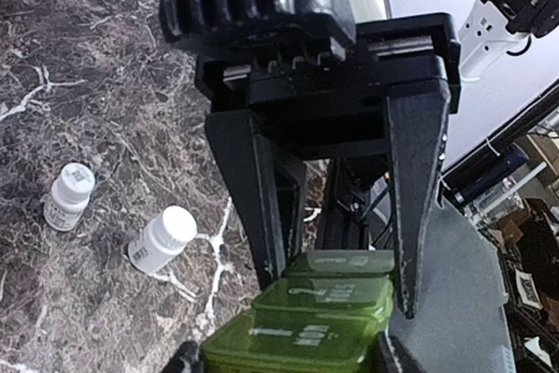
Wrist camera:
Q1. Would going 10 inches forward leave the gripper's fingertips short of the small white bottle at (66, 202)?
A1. no

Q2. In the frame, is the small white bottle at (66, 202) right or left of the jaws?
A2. left

